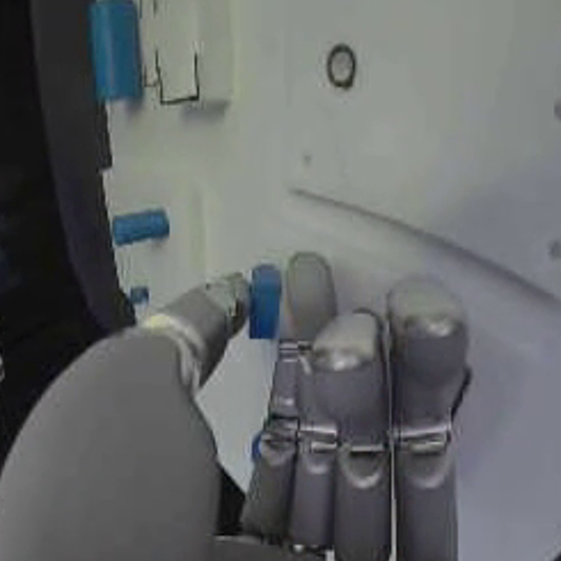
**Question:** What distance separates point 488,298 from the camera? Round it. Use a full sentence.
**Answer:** Point 488,298 has a depth from the camera of 9 cm.

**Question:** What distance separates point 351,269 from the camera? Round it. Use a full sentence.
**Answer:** Point 351,269 has a depth from the camera of 13 cm.

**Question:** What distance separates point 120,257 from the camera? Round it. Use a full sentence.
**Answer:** Point 120,257 has a depth from the camera of 28 cm.

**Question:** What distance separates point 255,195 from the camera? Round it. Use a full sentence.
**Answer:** Point 255,195 has a depth from the camera of 16 cm.

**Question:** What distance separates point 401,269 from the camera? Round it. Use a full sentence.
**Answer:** Point 401,269 has a depth from the camera of 11 cm.

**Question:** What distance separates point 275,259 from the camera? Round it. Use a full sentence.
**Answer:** Point 275,259 has a depth from the camera of 16 cm.

